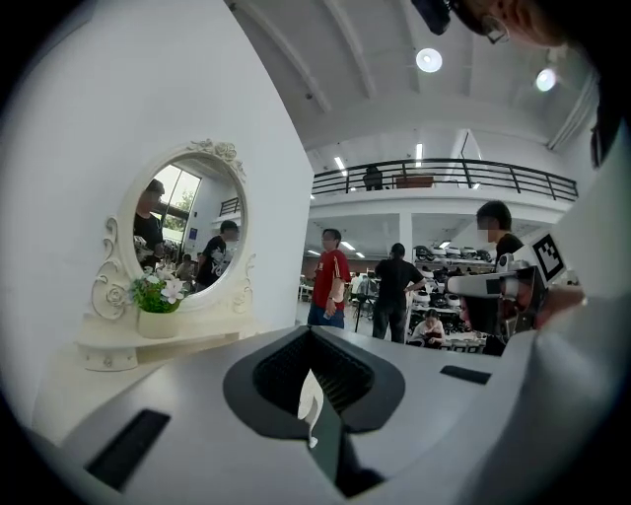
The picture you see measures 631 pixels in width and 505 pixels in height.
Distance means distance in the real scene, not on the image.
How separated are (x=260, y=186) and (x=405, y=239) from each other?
2.414 m

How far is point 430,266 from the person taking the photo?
93.34 inches

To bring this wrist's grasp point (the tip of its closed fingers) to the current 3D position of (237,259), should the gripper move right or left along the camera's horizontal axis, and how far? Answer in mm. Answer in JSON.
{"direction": "left", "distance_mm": 366}

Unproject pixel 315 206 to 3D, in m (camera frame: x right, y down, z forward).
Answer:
(0.007, -1.057, 3.262)

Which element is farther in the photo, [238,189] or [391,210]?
[391,210]

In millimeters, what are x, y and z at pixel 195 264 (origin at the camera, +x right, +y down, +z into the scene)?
(-476, 45, 504)

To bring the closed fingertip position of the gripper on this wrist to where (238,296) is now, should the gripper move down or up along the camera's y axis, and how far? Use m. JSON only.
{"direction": "down", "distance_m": 0.148}

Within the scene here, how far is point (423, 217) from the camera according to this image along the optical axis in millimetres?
2422

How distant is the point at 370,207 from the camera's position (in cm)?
270.1

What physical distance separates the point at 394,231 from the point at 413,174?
1426 millimetres

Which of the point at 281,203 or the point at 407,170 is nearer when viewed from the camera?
the point at 281,203

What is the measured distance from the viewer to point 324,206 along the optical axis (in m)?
3.175

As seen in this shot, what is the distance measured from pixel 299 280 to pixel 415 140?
5.288 m

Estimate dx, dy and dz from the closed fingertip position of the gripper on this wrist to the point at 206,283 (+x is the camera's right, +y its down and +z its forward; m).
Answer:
(-0.460, 0.073, 0.428)

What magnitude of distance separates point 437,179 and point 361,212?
1924 mm

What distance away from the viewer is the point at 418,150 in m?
3.578

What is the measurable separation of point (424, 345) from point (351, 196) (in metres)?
2.804

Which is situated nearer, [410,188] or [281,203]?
[281,203]

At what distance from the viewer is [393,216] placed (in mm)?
2616

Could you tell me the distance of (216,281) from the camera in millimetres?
580

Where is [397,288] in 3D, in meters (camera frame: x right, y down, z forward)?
(1.057, 0.446, 1.727)

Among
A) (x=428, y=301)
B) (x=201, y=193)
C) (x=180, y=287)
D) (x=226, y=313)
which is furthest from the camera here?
(x=428, y=301)

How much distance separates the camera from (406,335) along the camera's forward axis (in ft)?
6.872

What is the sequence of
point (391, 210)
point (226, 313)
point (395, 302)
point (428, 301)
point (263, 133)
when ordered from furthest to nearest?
point (391, 210) → point (428, 301) → point (395, 302) → point (263, 133) → point (226, 313)

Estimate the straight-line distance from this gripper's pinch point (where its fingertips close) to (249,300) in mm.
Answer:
706

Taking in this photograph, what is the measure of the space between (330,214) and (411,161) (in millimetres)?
2204

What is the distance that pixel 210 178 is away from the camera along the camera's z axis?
1.703 ft
